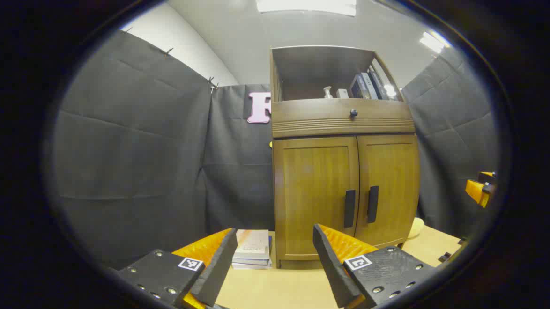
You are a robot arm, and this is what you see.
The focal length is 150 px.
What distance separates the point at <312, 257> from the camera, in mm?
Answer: 460
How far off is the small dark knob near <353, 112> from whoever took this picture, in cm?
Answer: 47.8
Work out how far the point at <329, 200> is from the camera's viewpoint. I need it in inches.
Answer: 18.7
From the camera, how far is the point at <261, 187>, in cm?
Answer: 113.3
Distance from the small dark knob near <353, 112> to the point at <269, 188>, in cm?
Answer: 86.7
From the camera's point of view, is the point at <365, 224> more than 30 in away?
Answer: no
